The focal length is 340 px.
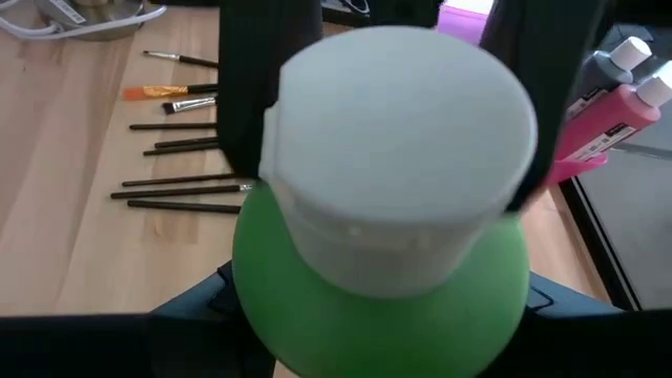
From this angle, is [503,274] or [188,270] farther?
[188,270]

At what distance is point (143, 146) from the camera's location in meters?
0.31

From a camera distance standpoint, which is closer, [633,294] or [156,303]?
[156,303]

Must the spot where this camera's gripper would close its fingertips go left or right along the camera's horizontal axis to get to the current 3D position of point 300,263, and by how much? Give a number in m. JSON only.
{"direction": "left", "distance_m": 0.017}

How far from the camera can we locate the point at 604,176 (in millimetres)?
498

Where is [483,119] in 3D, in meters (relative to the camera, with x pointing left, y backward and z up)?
(-0.021, -0.047, 0.009)

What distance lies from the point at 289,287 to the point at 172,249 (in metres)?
0.25

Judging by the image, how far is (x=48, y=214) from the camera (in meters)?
0.26

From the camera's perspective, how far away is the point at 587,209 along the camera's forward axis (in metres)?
0.42

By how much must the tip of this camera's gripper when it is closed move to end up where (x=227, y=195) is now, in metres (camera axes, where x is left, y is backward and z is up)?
(0.108, -0.204, 0.009)

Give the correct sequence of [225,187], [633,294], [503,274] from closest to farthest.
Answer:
1. [503,274]
2. [225,187]
3. [633,294]

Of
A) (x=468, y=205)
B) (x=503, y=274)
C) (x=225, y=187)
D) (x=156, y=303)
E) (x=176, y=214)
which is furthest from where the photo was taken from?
(x=225, y=187)

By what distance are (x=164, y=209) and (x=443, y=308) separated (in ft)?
0.93

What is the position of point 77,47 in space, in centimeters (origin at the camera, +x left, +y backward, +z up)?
(25.9, -34.1, 13.9)

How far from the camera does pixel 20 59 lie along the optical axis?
317 mm

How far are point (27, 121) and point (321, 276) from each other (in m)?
0.35

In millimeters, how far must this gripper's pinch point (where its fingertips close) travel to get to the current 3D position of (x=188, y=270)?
213

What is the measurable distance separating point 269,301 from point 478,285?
0.04 meters

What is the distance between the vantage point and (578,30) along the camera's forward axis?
0.05m

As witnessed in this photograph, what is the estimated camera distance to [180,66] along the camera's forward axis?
1.206 ft

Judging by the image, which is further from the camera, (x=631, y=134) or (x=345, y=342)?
(x=631, y=134)

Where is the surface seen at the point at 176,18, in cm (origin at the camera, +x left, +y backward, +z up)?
(18.6, -40.0, 19.8)

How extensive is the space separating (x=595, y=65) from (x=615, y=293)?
25.6 centimetres

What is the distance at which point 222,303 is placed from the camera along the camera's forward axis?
62 mm

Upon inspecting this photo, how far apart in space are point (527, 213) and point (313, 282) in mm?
428

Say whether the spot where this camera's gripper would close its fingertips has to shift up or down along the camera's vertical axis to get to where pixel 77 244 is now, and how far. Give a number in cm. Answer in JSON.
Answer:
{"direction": "down", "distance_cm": 2.6}

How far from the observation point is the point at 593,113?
367 millimetres
